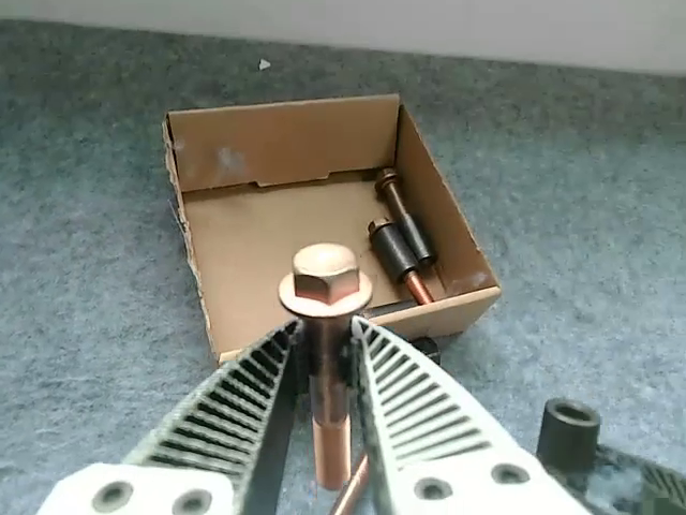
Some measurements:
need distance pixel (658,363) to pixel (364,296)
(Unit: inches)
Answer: 11.2 inches.
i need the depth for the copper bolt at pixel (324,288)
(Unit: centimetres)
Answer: 11.3 centimetres.
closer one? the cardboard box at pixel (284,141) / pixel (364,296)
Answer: Pixel (364,296).
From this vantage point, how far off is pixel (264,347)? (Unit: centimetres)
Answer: 11.7 centimetres.
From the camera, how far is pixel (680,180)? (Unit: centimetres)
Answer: 41.6 centimetres.
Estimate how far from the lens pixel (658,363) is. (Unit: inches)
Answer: 12.3 inches.
